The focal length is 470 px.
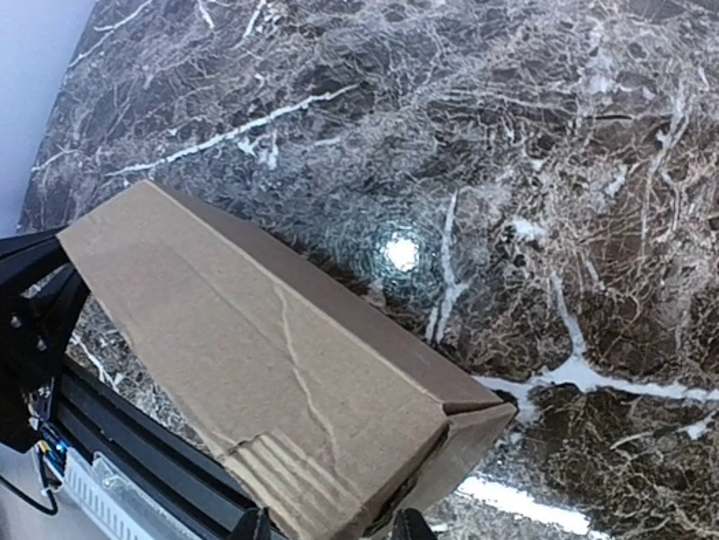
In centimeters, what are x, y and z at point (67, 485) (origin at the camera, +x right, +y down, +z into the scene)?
(-27.7, 20.4, 35.4)

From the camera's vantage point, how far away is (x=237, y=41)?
1.098 ft

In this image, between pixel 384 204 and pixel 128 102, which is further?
pixel 128 102

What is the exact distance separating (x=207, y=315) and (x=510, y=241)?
0.13 metres

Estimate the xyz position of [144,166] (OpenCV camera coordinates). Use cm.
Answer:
(-18.3, -9.1, 36.8)

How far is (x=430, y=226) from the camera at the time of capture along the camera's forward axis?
0.23m

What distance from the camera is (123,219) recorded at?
0.18 m

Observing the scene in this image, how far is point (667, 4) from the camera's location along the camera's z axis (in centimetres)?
17.7

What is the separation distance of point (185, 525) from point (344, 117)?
0.28m

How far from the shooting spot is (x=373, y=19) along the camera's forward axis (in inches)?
10.55

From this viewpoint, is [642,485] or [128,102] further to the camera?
[128,102]

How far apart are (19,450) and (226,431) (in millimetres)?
133

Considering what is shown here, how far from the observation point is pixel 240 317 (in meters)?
0.14

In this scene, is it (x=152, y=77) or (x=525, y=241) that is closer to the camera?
(x=525, y=241)

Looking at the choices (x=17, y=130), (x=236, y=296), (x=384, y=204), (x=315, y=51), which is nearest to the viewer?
(x=236, y=296)

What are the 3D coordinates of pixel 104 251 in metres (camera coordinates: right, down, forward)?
(-0.101, -0.008, 0.168)

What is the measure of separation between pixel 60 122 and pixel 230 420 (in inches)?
23.04

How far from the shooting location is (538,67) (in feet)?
0.69

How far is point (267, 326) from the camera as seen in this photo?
0.446ft

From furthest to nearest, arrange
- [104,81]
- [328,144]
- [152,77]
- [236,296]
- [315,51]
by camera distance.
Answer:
1. [104,81]
2. [152,77]
3. [315,51]
4. [328,144]
5. [236,296]

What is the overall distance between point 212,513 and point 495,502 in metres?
0.18

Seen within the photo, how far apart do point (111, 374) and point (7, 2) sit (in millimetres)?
596

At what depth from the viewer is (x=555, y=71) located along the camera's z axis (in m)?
0.20
